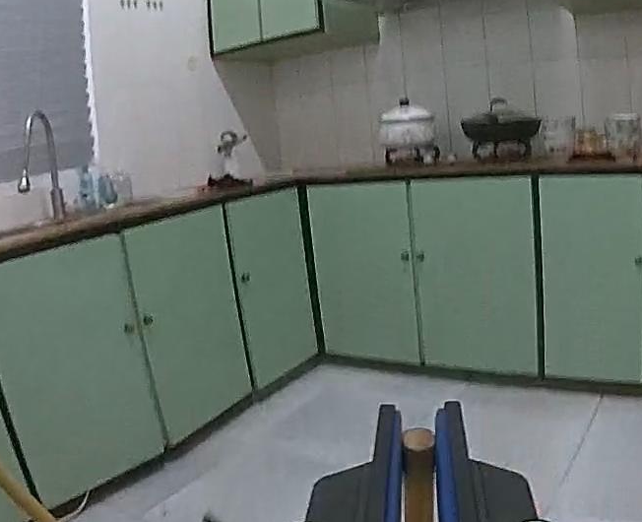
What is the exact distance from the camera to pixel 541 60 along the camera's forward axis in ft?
7.250

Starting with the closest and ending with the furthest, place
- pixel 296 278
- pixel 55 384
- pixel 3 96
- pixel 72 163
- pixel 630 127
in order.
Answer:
pixel 55 384
pixel 630 127
pixel 3 96
pixel 72 163
pixel 296 278

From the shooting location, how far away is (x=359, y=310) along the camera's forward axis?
2.346 m

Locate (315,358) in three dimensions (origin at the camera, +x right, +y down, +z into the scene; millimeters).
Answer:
(-27, 413, 2542)

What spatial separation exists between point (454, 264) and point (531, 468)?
79.2 centimetres

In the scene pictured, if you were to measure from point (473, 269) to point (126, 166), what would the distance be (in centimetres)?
139.0

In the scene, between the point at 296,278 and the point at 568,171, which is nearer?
the point at 568,171

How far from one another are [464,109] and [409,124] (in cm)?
35.0

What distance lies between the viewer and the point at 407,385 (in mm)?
2177

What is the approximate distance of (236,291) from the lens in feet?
6.859

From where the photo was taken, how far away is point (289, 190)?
2317 millimetres

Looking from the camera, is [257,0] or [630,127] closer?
[630,127]

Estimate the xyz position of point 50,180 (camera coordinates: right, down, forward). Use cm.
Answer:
(-95.2, -27.5, 195.2)

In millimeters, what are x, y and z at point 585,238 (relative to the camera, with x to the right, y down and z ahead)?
(820, -71, 1759)

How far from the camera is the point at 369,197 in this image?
219.6 centimetres

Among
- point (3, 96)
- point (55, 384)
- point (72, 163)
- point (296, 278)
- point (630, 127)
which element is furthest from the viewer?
point (296, 278)

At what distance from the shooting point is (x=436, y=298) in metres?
2.135

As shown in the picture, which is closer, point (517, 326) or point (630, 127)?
point (630, 127)

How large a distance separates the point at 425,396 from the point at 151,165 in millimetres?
1415

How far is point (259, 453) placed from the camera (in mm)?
1817

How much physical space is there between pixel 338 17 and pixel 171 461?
1.787m

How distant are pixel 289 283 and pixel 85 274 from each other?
0.926 metres

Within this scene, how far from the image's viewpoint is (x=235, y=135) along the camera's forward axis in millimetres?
2622
